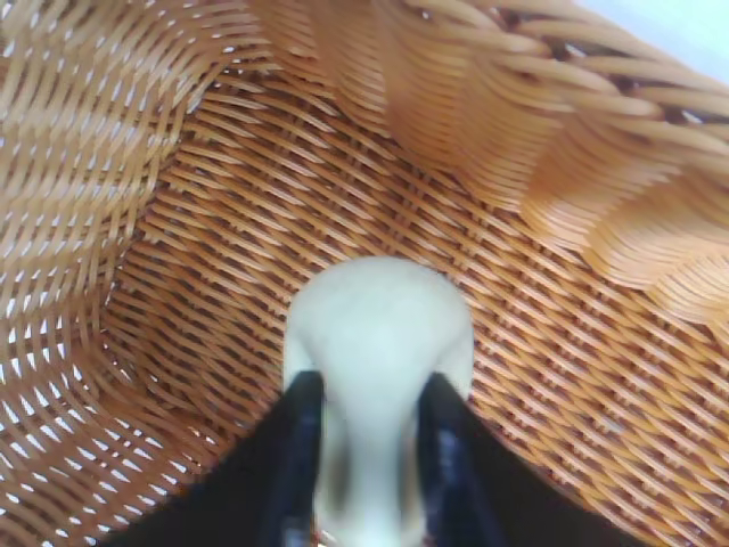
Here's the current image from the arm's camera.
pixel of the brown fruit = Not in frame.
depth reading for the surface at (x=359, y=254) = 189 millimetres.
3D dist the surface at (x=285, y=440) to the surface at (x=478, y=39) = 77 millimetres.
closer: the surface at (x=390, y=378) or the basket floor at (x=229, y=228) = The surface at (x=390, y=378).
